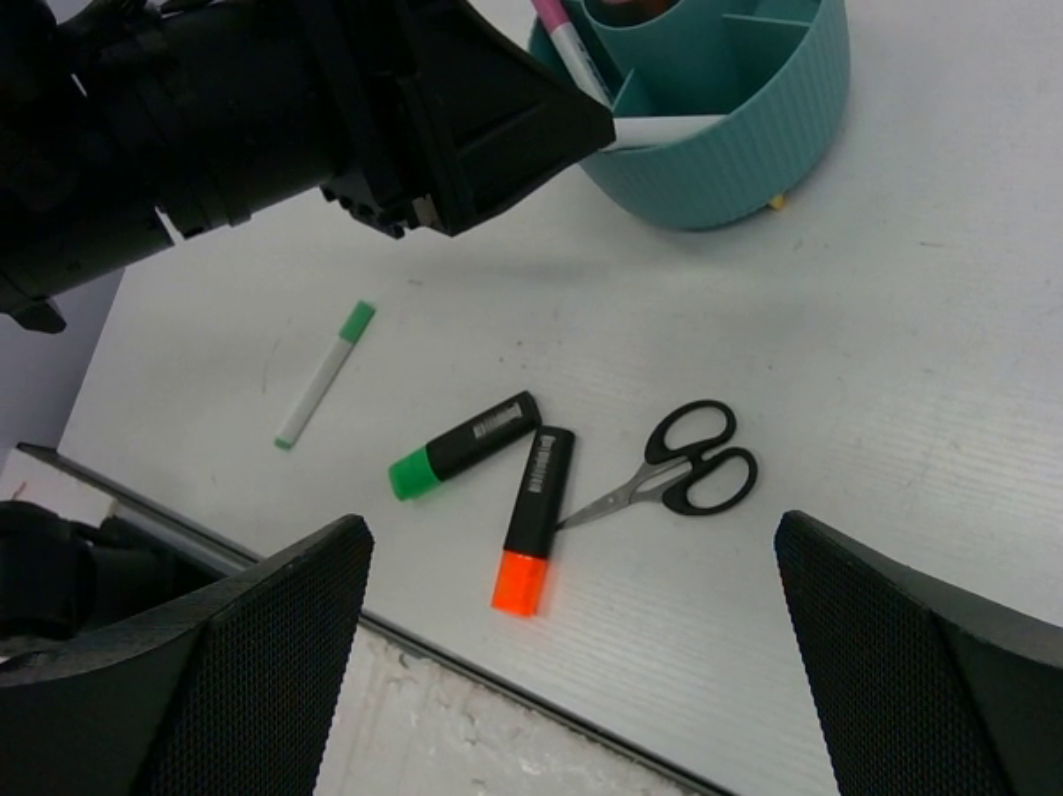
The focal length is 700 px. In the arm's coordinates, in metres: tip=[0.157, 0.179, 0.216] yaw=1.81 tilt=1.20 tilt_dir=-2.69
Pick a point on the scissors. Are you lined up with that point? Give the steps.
Scissors: at (682, 466)
Where the gripper would land if it went straight down: (786, 576)
Error right in the image ~ -0.049 m
Error up in the image ~ 0.057 m
Image right, in the arm's axes = (cos(yaw), sin(yaw)) = (cos(1.81), sin(1.81)) = (-0.237, 0.972)
Image up, in the arm's axes = (-sin(yaw), cos(yaw)) = (-0.972, -0.237)
Move = error right * image right + error up * image up = -0.049 * (-0.237, 0.972) + 0.057 * (-0.972, -0.237) = (-0.044, -0.061) m
Goal = tip + move = (0.157, 0.179) + (-0.044, -0.061) = (0.113, 0.118) m
Distance to move = sqrt((-0.044)**2 + (-0.061)**2) = 0.075 m
Lined up (within 0.02 m)? 0.075 >= 0.02, so no
